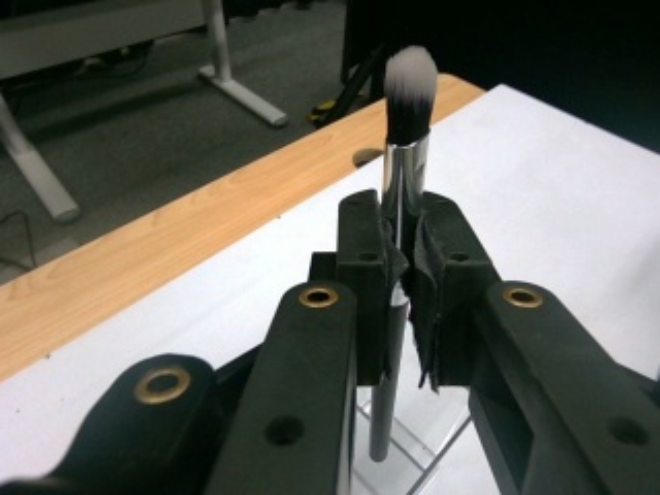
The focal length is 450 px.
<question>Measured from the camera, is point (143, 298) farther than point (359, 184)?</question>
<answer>No.</answer>
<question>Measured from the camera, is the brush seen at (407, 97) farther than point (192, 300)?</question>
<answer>No.</answer>
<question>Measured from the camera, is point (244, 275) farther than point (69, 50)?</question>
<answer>No.</answer>
